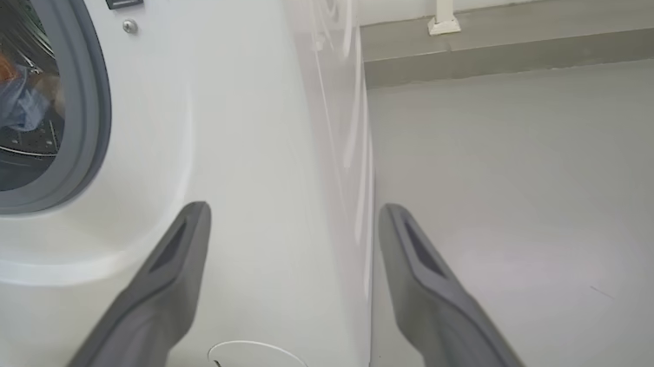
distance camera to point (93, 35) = 24.2 cm
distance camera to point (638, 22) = 87.9 cm
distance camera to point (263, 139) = 25.6 cm
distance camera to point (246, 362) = 44.4 cm
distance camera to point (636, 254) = 57.9 cm
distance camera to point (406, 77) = 96.9 cm
